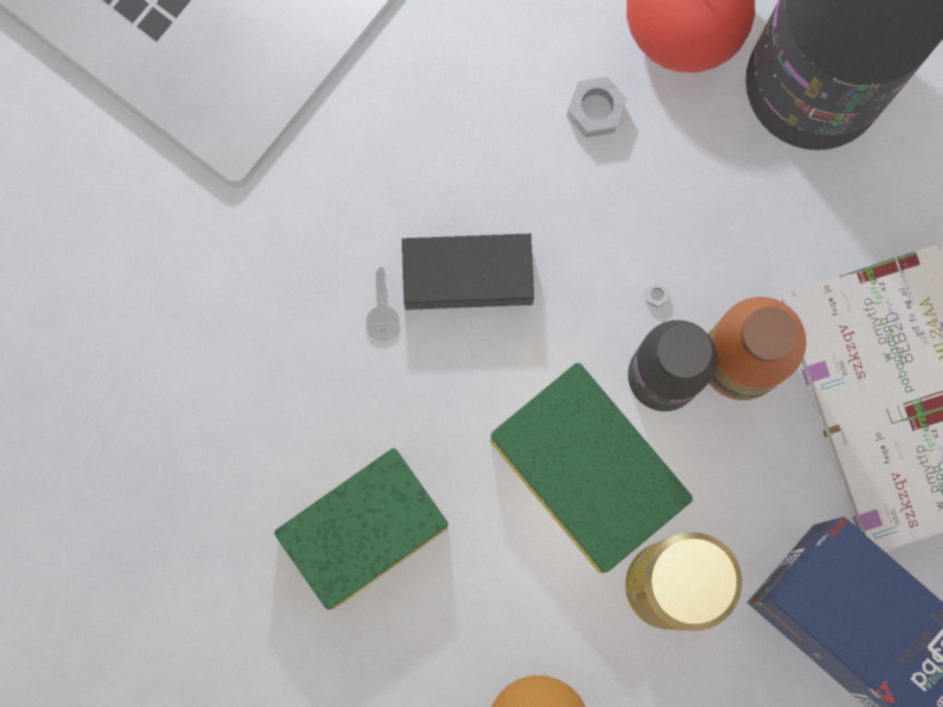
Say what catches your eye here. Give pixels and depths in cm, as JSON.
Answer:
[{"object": "bottle", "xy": [672, 365], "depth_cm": 111.7}, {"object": "key", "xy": [382, 312], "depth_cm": 123.0}]

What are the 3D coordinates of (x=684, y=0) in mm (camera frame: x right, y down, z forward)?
(126, -208, 1187)

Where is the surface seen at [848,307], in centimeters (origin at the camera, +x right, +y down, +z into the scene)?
(22.7, -2.7, 121.4)

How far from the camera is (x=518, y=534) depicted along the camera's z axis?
1.216 meters

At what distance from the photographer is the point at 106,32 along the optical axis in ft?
4.079

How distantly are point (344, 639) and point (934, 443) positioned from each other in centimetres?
37.2

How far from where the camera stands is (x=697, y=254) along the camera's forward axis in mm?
1240

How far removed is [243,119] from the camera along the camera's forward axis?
4.058ft

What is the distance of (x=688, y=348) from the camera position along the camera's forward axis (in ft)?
3.668

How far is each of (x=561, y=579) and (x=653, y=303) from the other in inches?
6.97

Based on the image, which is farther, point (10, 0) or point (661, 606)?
point (10, 0)

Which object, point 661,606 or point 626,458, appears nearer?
point 661,606

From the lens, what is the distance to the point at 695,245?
124.0 cm

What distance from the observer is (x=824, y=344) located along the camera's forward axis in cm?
121.1

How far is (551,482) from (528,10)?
0.986 ft

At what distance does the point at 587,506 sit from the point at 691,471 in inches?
3.07

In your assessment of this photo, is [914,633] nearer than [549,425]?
Yes

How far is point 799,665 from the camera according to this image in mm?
1207
